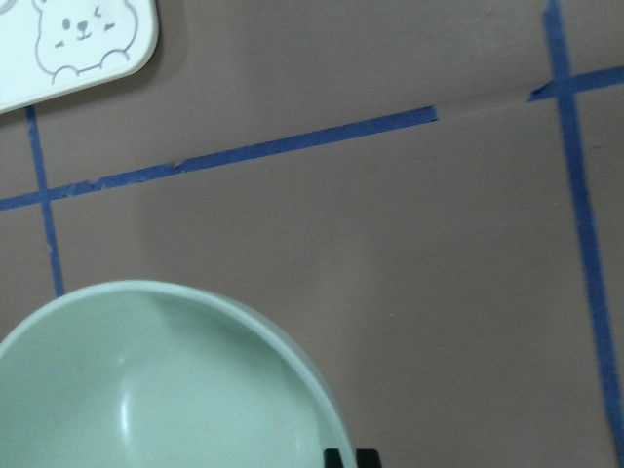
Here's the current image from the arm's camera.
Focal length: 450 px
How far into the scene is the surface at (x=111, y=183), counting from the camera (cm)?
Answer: 36.1 cm
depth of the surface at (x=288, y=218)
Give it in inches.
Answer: 12.5 in
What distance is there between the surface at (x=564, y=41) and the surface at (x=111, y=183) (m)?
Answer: 0.330 m
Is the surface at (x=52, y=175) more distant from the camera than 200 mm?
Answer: yep
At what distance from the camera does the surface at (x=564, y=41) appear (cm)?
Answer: 26.0 cm
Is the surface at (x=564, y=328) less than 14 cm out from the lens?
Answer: nope
